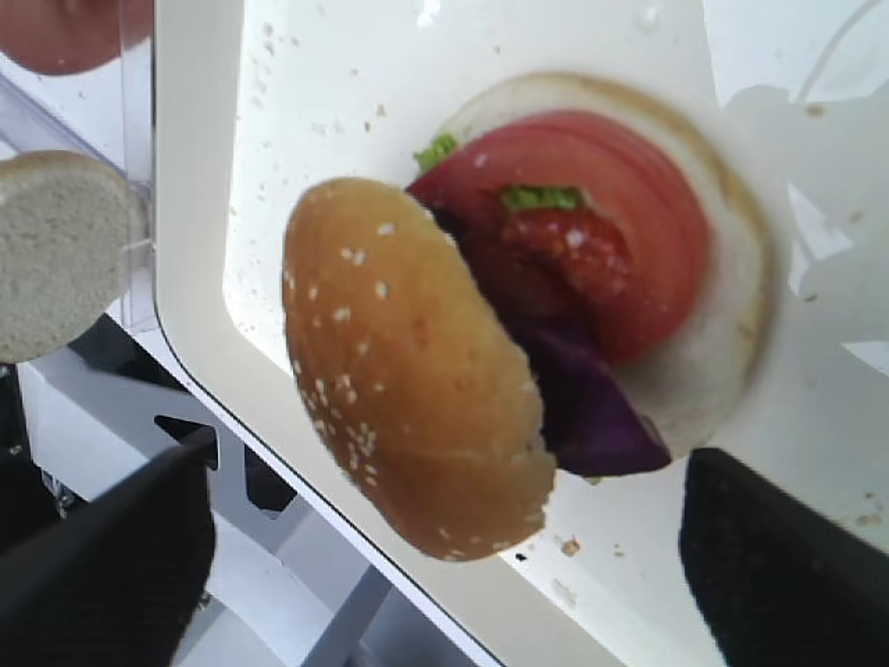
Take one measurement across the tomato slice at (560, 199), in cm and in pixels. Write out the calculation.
Actual span ≈ 5.5 cm
Edge pixels: (478, 137), (694, 301)
Span in the image = √((694 − 478)² + (301 − 137)²) = 271 px
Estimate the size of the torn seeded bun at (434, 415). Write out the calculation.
Actual span ≈ 8.1 cm
Edge pixels: (298, 201), (516, 542)
Span in the image = √((516 − 298)² + (542 − 201)²) = 405 px
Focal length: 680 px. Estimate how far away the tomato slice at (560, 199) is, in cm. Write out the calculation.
Distance from the camera = focal length × actual span ÷ span in the image = 680 × 5.5 ÷ 271 = 13.8 cm
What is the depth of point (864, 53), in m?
0.119
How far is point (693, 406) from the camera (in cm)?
15.2
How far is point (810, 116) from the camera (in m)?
0.128
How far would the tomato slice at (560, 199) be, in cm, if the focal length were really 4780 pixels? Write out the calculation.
Distance from the camera = focal length × actual span ÷ span in the image = 4780 × 5.5 ÷ 271 = 97.0 cm
